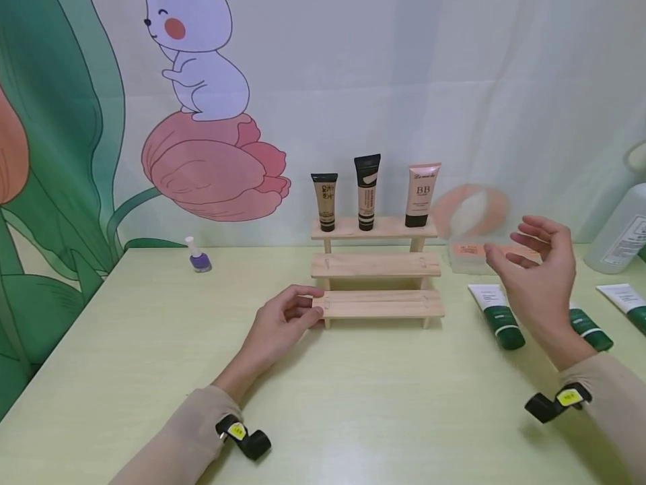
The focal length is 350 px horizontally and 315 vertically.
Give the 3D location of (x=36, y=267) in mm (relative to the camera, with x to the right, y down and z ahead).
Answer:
(-428, 42, 535)

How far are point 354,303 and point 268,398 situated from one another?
0.189 m

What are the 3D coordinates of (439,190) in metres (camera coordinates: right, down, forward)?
(0.202, -0.100, 0.597)

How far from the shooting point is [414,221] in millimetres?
554

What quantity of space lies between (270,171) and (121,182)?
26.1 cm

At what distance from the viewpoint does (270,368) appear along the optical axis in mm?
491

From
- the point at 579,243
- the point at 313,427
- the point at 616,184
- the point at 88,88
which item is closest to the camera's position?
the point at 313,427

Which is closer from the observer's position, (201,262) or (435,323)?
(435,323)

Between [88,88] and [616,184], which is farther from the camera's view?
[616,184]

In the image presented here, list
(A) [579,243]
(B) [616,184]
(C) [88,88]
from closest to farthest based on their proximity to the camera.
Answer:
(C) [88,88] < (B) [616,184] < (A) [579,243]

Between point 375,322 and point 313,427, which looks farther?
point 375,322

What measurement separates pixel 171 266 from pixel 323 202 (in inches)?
14.51

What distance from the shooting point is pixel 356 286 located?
25.90 inches

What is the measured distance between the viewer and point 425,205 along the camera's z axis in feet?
1.727

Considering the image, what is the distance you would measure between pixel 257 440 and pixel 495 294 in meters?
0.420

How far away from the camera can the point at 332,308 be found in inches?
21.06

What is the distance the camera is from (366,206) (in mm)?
517

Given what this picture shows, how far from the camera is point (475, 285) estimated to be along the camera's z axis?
0.592 meters

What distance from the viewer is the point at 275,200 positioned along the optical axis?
24.59 inches

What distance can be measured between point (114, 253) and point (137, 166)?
0.240 m

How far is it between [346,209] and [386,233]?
0.090 m

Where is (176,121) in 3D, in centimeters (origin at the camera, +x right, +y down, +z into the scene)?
(-21.6, -19.8, 52.0)

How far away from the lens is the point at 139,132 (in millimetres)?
533
